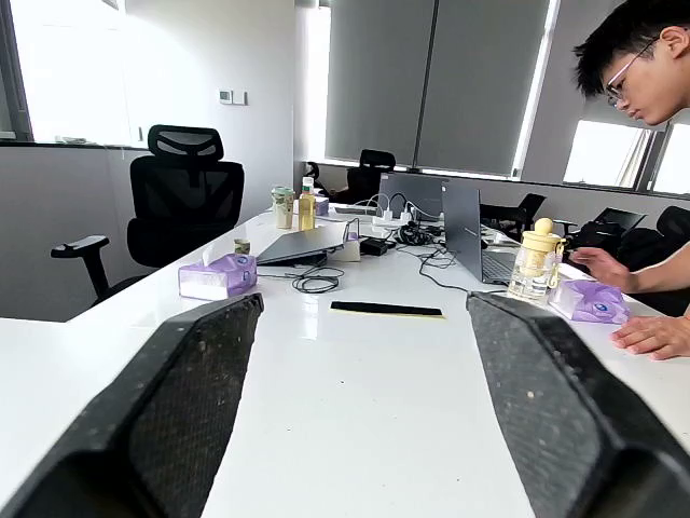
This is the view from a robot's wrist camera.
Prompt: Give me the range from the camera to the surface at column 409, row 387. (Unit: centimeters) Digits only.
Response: 41.7

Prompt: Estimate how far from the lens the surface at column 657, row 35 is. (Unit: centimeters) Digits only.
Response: 63.3

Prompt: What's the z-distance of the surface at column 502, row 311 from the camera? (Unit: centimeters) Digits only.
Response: 7.9

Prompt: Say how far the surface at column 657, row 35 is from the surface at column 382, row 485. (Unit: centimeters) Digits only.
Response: 95.0

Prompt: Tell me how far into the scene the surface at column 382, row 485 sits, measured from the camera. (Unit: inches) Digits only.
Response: 11.4

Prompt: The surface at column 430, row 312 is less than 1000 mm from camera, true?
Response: Yep

